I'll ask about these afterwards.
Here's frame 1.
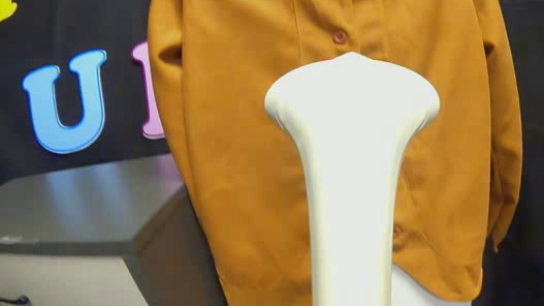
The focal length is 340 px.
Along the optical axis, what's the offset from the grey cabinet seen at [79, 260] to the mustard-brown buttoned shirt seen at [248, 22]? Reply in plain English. Relative to the camera, the mustard-brown buttoned shirt seen at [248, 22] is deeper than the grey cabinet seen at [79, 260] by 9.5 centimeters.
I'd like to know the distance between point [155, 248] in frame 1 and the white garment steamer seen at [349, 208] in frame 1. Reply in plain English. In the real scene, point [155, 248] in frame 1 and the white garment steamer seen at [349, 208] in frame 1 are separated by 22.8 centimeters, point to point.
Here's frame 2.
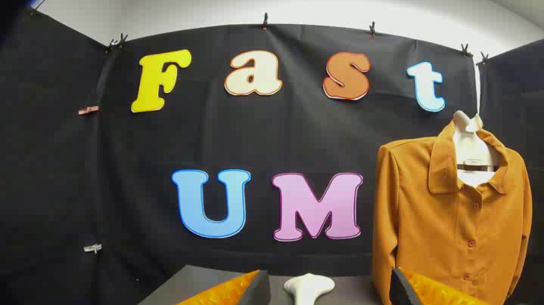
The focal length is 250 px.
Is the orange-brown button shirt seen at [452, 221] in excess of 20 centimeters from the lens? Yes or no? Yes.
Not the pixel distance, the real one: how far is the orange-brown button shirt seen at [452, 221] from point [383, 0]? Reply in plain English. Taking depth into account, the orange-brown button shirt seen at [452, 221] and point [383, 0] are 132.3 centimeters apart.
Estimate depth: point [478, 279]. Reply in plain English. Judging by eye, point [478, 279] is 33.8 centimeters from the camera.
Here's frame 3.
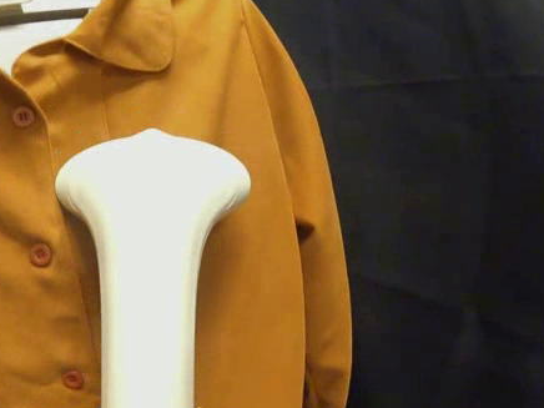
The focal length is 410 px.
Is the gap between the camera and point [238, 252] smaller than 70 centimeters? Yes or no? Yes.
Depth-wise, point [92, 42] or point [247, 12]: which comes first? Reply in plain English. Of point [92, 42] and point [247, 12], the shallower in depth is point [92, 42].
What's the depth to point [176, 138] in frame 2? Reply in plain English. Point [176, 138] in frame 2 is at a depth of 94.7 centimeters.
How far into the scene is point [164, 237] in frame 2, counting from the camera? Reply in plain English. The distance between the lens and point [164, 237] in frame 2 is 92.7 centimeters.
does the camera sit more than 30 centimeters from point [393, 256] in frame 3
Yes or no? Yes.
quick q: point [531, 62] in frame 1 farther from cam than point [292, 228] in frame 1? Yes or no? Yes.
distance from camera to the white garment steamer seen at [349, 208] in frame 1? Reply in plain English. From where the picture was taken, the white garment steamer seen at [349, 208] in frame 1 is about 12.8 centimeters away.
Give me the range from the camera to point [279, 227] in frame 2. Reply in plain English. Point [279, 227] in frame 2 has a depth from the camera of 92.8 centimeters.
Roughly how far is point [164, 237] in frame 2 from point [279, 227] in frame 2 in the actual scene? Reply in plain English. The direct distance between point [164, 237] in frame 2 and point [279, 227] in frame 2 works out to 50.3 centimeters.
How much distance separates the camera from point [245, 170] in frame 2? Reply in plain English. Along the camera's viewing axis, point [245, 170] in frame 2 is 94.5 centimeters out.
